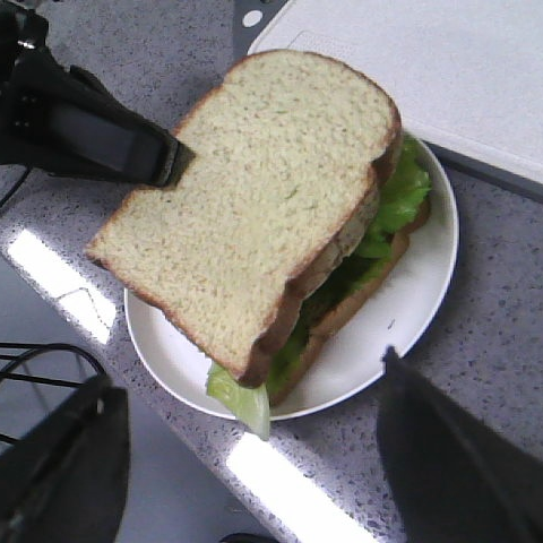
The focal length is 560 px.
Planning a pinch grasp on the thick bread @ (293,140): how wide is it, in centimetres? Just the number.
13.4

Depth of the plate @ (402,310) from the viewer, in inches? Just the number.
10.3

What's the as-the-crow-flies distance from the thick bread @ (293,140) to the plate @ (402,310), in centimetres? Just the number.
9.4

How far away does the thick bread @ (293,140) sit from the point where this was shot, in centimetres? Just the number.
24.4

